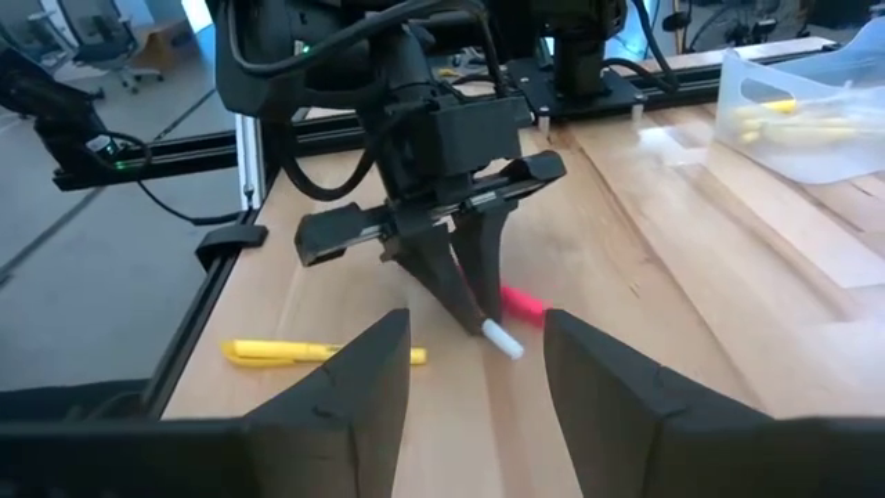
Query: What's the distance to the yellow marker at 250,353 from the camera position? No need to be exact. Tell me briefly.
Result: The depth of the yellow marker at 250,353 is 28 centimetres.
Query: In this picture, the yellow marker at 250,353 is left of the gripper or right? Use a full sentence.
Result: For alignment with the yellow marker at 250,353, the direction of travel is left.
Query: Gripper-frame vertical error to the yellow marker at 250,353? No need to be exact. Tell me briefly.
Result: You'd move 10 centimetres down.
